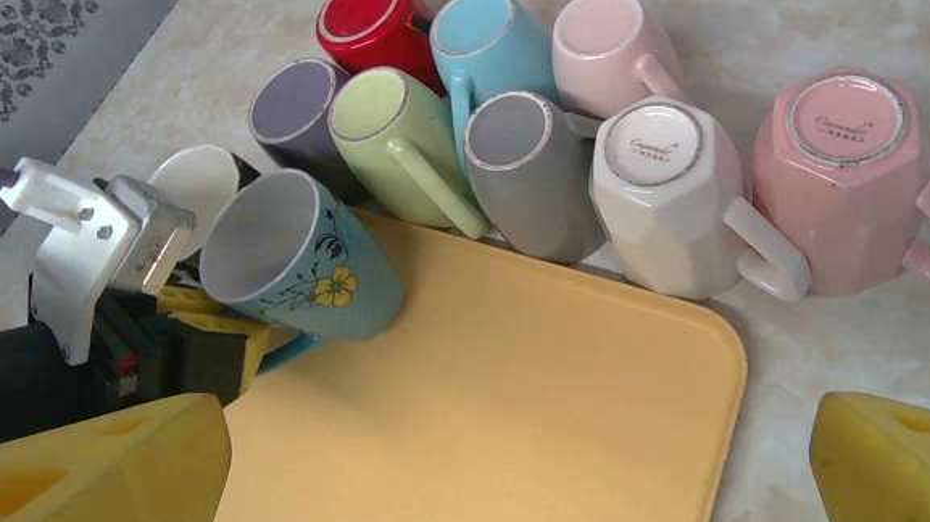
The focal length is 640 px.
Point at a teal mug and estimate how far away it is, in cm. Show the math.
Location: (269, 258)
Edge pixels: (239, 193), (341, 337)
Size in pixels = √((341 − 239)² + (337 − 193)²) = 176 px
Physical size ≈ 10.5 cm
Distance = focal length × physical size ÷ size in pixels = 640 × 10.5 ÷ 176 = 38.2 cm
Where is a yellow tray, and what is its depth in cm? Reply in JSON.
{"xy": [539, 413], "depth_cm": 36.3}
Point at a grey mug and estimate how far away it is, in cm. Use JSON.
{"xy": [527, 150], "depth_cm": 33.4}
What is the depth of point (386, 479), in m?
0.376
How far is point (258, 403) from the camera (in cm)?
43.3
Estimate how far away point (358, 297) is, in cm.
37.0
